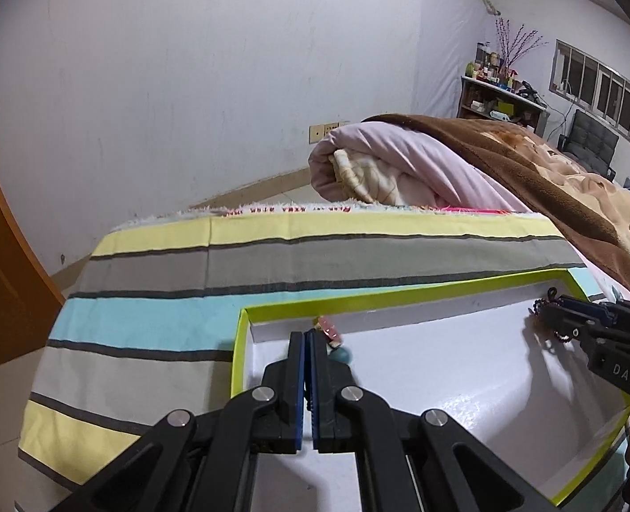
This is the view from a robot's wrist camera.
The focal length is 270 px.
(1) What's the depth of the surface at (270, 124) in this frame? Measure in inches. No need to be exact. Number only.
Solution: 42
(2) Estimate the distance that separates the surface at (270, 124) and the surface at (196, 56). Measure in inches. No need to be exact. Number only.
Solution: 17
(3) Which is further off, the surface at (123, 207) or the surface at (455, 251)?
Solution: surface at (123, 207)
(4) Give me the range from the camera to the surface at (331, 180). Measure in inches. No need to be exact. Number only.
Solution: 23
(5) Tell me the distance between the camera and the surface at (196, 56). Measure in inches. No need to be exact. Number only.
Solution: 28
(6) Q: distance between the surface at (455, 251) and the surface at (123, 207)? Measure in inches. No need to be exact. Number only.
Solution: 43
(7) is the camera less than 8 inches away from the surface at (195, 369)
Solution: Yes.
(8) 5 inches — is the surface at (362, 339) closer than that to the camera?
Solution: No.
